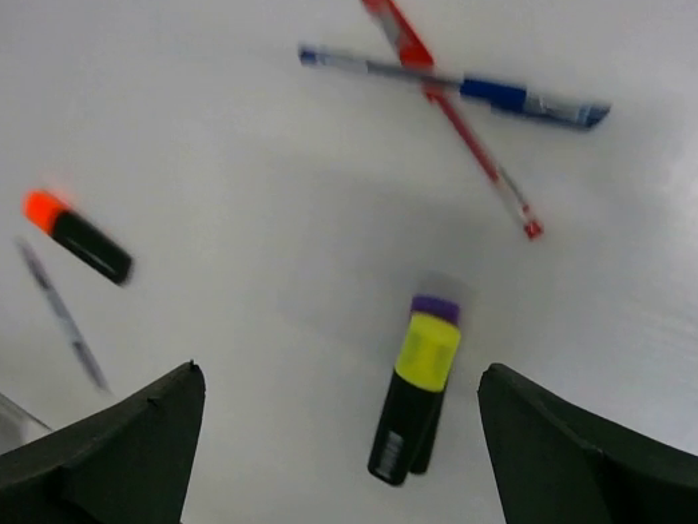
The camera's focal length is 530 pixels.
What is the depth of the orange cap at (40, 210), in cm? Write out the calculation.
Actual span: about 2.6 cm
Edges: (32, 222), (52, 195)
Span in the image = sqrt((52 - 32)^2 + (222 - 195)^2) = 34 px
Depth = focal length * actual span / span in the image = 530 * 2.6 / 34 = 40.5 cm
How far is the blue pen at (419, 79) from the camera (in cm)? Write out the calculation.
Actual span: about 14.7 cm
Edges: (300, 55), (603, 118)
Span in the image = sqrt((603 - 300)^2 + (118 - 55)^2) = 309 px
Depth = focal length * actual span / span in the image = 530 * 14.7 / 309 = 25.2 cm
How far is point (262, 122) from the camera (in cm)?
30.9
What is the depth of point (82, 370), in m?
0.439
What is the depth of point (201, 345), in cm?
37.0
